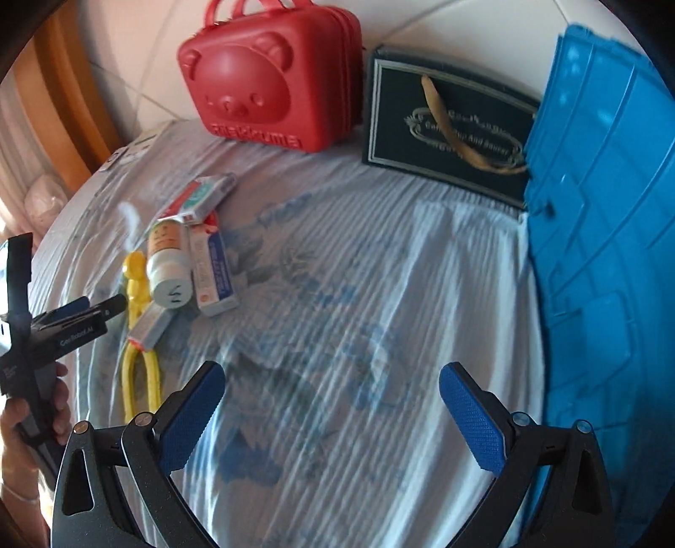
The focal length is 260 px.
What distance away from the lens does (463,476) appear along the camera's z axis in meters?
0.162

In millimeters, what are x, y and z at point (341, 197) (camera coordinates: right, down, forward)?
(11, -114, 315)

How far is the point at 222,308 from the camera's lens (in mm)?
236

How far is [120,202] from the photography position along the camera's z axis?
0.340m

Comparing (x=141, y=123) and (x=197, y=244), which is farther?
(x=141, y=123)

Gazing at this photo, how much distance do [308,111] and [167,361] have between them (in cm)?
33.1

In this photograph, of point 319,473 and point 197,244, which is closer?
point 319,473

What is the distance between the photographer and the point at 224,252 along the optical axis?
25.6 centimetres

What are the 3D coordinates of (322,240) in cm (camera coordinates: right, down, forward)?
(-1.2, -5.1, 28.3)

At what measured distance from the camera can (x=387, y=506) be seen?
157 millimetres

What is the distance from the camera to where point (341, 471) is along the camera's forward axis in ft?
0.576

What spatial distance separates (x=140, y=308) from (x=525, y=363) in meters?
0.411

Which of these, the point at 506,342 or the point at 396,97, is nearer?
the point at 506,342

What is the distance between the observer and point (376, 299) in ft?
0.815

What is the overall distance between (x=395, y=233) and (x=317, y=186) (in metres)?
0.124

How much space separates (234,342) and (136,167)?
1.503 ft

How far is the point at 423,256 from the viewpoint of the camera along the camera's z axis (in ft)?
0.888

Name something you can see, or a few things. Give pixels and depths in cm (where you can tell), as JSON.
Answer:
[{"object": "dark gift box", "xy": [447, 127], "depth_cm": 24.1}, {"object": "blue crate", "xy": [608, 236]}]
